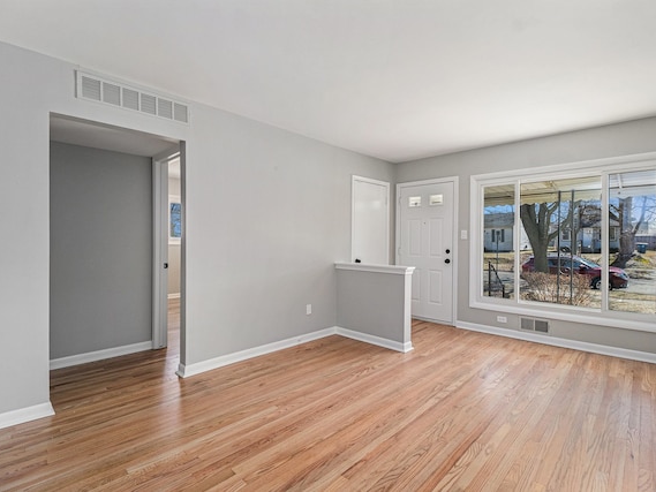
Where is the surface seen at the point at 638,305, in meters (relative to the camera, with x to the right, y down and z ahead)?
(3.33, 0.64, 3.59)

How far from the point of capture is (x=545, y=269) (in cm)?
428

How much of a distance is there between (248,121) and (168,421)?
282 centimetres

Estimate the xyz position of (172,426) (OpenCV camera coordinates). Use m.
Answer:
(-1.03, 1.21, 2.37)

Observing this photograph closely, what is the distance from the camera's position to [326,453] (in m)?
2.05

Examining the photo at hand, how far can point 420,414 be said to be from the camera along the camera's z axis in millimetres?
2489

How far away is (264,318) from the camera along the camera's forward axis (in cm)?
387

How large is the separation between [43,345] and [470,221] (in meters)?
4.72

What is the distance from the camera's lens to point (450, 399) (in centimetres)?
271

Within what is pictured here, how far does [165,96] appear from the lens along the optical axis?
10.1 feet

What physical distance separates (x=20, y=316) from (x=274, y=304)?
7.01ft

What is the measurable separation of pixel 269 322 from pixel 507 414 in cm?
246

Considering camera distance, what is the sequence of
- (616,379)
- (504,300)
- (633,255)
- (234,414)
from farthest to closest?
(504,300)
(633,255)
(616,379)
(234,414)

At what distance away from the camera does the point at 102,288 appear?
12.8 feet

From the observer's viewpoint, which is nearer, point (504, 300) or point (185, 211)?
point (185, 211)

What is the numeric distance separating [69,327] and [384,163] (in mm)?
4512

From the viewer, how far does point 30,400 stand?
249 cm

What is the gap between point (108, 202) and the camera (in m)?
3.91

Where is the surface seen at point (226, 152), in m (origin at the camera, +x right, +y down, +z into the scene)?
(-1.00, -0.93, 3.52)

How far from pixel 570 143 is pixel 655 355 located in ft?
7.98

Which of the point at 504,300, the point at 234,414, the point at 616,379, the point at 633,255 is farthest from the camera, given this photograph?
the point at 504,300

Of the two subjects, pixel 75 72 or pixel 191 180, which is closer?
pixel 75 72

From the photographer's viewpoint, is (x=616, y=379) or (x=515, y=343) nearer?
(x=616, y=379)
